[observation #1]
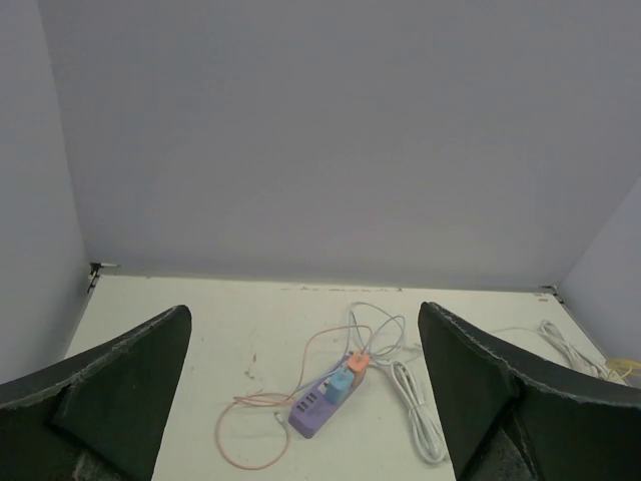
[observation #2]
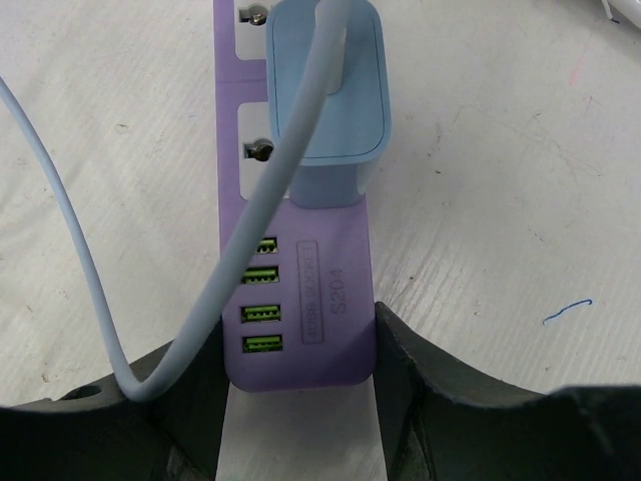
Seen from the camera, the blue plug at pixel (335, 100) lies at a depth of 3.4 inches.
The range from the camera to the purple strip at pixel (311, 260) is 4.9 inches.
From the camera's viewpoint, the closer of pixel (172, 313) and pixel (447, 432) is pixel (447, 432).
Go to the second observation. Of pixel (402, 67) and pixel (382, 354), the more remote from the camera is pixel (402, 67).
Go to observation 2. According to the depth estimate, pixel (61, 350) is 5.7 inches from the camera.
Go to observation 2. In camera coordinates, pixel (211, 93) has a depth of 6.4 inches.
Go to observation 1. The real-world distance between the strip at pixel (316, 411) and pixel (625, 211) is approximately 34.1 inches.
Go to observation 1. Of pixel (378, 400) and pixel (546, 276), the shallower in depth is pixel (378, 400).
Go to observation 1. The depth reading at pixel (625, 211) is 36.4 inches.
